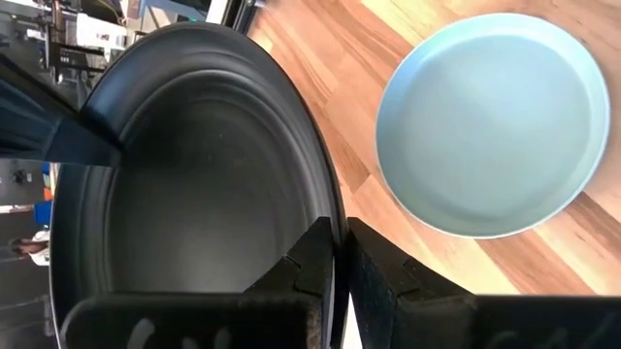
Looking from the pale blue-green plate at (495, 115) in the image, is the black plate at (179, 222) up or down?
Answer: down
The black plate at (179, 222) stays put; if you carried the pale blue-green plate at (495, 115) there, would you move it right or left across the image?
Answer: left
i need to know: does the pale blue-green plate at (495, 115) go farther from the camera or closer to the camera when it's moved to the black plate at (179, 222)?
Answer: closer
